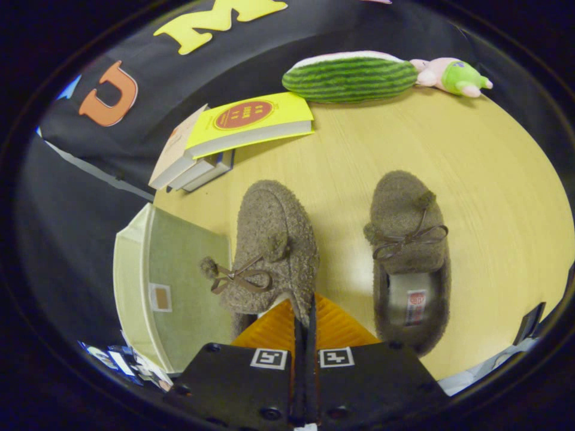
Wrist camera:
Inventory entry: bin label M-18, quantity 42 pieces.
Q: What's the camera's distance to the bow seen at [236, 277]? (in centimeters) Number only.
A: 14.1
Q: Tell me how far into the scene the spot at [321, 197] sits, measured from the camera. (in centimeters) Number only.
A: 31.2
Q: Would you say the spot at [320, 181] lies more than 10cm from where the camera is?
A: yep
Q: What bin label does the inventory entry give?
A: The bin label is M-18.
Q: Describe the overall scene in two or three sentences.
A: A black gripper with orange fingers reaches over a light wooden table, seen through a round wide-angle view. A pair of fuzzy brown slippers, a pale bin, some books and a plush toy are on or around the table. Dark fabric with colourful letters forms the backdrop.
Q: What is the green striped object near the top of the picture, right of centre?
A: It is a long, soft-looking item with a green striped side like a watermelon rind.
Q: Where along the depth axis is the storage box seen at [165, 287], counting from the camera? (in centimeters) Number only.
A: 19.8
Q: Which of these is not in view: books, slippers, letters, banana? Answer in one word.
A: Banana
